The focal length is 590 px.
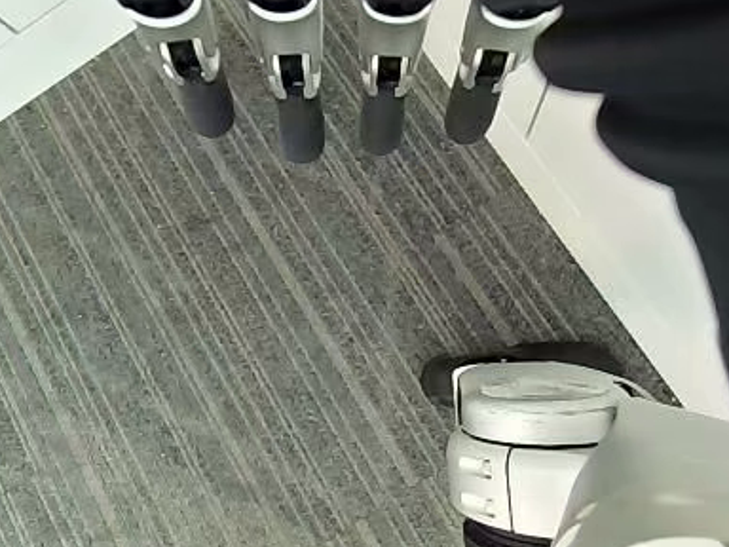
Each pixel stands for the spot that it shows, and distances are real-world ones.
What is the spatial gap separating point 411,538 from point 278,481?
15.0 cm

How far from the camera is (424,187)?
0.639 m

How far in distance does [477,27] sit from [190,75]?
0.071m

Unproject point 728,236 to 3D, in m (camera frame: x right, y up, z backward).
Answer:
(0.042, 0.004, -0.067)

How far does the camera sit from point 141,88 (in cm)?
70.1

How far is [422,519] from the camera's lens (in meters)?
0.609

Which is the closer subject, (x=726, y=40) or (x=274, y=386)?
(x=726, y=40)

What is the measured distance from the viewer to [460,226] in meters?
0.628

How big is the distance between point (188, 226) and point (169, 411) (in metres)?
0.204

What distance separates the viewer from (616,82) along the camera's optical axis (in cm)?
6.3

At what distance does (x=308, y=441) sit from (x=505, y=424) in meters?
0.401

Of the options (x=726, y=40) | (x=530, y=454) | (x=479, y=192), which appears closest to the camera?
(x=726, y=40)

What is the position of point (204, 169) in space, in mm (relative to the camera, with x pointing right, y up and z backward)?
(-181, 118, -679)

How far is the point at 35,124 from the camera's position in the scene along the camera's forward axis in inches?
28.12

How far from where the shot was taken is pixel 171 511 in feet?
2.117

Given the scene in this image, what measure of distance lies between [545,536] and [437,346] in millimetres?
369

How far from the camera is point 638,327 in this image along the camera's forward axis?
558mm

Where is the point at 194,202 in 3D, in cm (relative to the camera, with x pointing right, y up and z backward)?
(-19.1, 8.1, -67.7)

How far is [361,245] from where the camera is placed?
0.644m

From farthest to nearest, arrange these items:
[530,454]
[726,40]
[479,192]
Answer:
[479,192] → [530,454] → [726,40]

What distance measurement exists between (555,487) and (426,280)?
0.389 meters

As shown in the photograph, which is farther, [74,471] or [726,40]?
[74,471]

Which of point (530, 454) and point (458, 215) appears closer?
point (530, 454)
